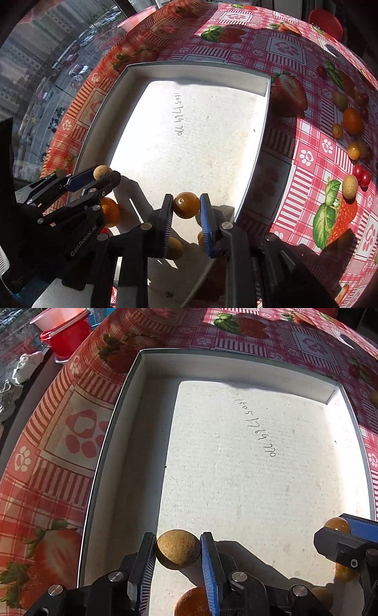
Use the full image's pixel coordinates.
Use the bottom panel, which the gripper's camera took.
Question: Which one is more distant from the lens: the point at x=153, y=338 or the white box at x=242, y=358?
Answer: The point at x=153, y=338.

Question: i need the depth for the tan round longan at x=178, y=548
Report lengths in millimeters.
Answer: 101 mm.

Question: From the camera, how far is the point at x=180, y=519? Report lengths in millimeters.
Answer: 139 mm.

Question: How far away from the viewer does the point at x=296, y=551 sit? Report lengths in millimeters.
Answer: 128 mm.

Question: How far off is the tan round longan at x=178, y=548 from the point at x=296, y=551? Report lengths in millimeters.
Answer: 95 mm.

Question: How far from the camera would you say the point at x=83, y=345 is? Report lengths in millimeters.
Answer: 142 mm.

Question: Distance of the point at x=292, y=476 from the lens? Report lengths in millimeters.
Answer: 152 mm.

